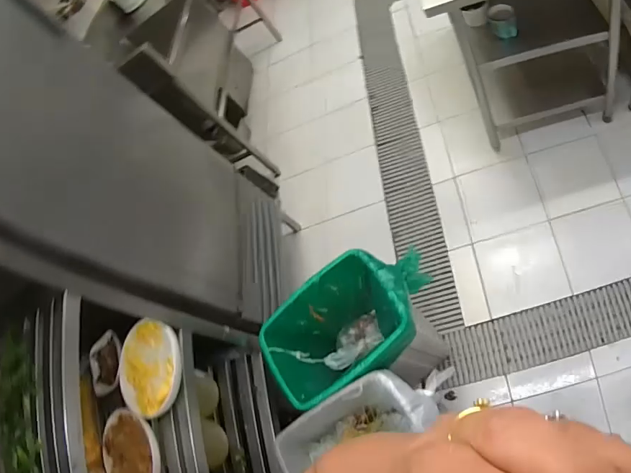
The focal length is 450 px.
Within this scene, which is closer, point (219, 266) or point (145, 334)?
point (145, 334)

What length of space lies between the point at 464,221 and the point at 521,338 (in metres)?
0.505

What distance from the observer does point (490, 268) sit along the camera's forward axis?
1.508 meters

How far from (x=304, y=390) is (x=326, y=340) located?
0.242 meters

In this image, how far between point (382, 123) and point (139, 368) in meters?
1.500

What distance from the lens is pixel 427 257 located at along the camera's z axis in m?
1.666

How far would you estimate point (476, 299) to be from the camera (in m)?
1.491

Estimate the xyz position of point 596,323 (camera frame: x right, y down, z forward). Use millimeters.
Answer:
(930, 297, 1251)

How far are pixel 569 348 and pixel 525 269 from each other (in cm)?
33.0

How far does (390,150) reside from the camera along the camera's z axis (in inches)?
75.38

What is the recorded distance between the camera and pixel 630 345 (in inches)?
45.13

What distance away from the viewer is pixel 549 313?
1.341 meters

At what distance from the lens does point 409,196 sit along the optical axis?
70.38 inches

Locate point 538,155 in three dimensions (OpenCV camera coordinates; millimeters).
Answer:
(847, -326, 1545)

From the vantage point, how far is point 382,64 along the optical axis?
213.5cm

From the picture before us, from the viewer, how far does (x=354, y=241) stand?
182.6 centimetres

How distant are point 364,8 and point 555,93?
131.3 cm

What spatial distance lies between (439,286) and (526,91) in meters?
0.869

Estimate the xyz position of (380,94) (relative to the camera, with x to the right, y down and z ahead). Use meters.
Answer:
(0.288, -0.691, 2.064)

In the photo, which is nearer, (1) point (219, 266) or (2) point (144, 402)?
(2) point (144, 402)
